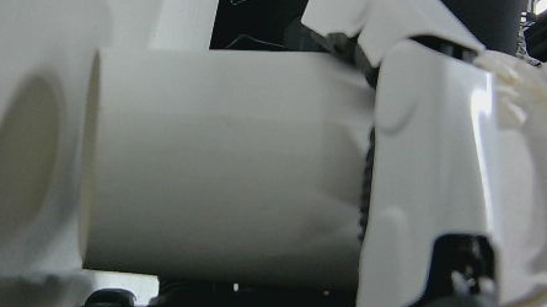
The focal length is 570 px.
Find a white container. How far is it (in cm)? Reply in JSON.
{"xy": [221, 156], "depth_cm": 10.7}
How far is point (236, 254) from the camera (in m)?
0.11
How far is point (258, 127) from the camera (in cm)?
10.8
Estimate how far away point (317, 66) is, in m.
0.12
